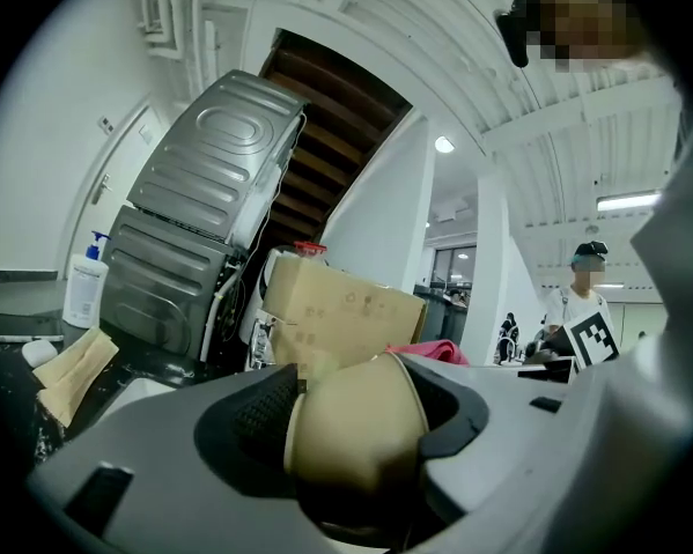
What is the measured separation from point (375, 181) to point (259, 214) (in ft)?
4.28

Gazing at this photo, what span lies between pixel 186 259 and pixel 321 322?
51.9cm

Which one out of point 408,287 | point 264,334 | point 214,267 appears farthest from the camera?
point 408,287

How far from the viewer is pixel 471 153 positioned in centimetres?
119.4

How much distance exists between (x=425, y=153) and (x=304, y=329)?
1.33 metres

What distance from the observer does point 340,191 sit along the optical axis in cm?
179.4

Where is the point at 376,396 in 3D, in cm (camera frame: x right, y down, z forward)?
(1.7, 6.9, 8.9)

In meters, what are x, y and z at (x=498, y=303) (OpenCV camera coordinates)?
(1.145, 0.213, 1.073)

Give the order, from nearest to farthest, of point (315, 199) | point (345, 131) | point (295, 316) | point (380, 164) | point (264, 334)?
1. point (264, 334)
2. point (295, 316)
3. point (345, 131)
4. point (380, 164)
5. point (315, 199)

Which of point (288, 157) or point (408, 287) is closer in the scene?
point (408, 287)

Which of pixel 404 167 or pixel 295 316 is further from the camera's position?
pixel 404 167

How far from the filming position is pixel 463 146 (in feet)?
3.83

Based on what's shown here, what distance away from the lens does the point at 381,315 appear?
0.56 m

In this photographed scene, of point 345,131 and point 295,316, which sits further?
point 345,131

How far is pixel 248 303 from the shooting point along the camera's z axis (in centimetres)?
125.0

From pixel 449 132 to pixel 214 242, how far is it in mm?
1851

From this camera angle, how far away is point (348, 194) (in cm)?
192.8

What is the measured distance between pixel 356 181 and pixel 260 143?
1.35m

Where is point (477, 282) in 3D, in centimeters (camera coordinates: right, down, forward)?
(109.5, 5.8, 126.5)

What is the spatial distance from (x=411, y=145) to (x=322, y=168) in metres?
0.88

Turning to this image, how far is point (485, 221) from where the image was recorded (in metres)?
1.31

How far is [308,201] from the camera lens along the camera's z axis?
198.3cm

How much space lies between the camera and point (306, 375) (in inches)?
17.85
